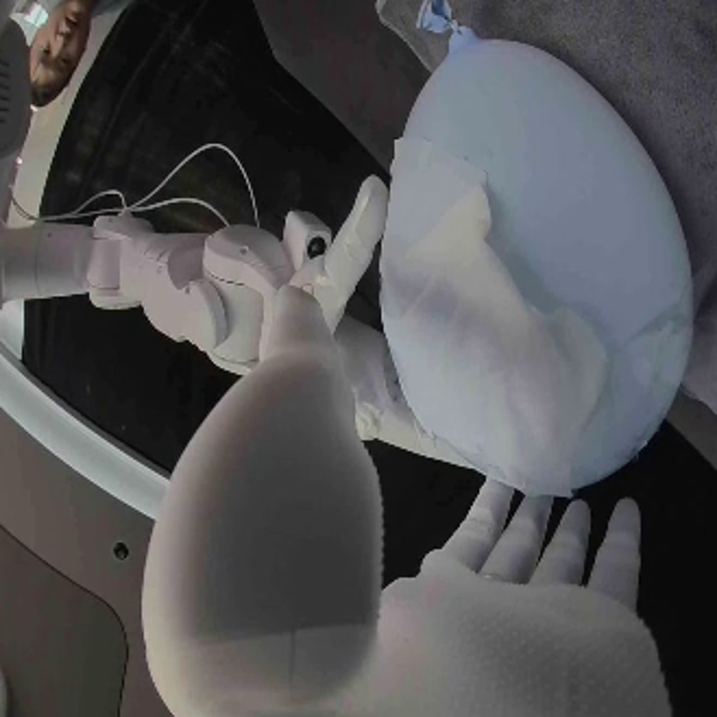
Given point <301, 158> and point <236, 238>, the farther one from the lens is point <301, 158>.
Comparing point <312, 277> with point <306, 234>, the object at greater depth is point <306, 234>.
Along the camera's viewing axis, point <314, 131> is 99.6 cm out.
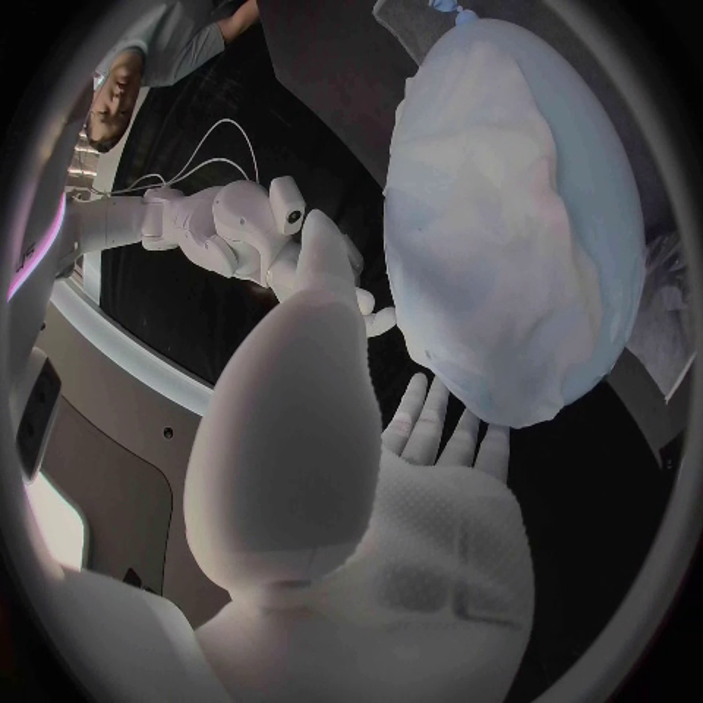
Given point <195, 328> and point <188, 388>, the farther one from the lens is point <188, 388>.
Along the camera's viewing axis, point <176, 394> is 121.0 cm out.
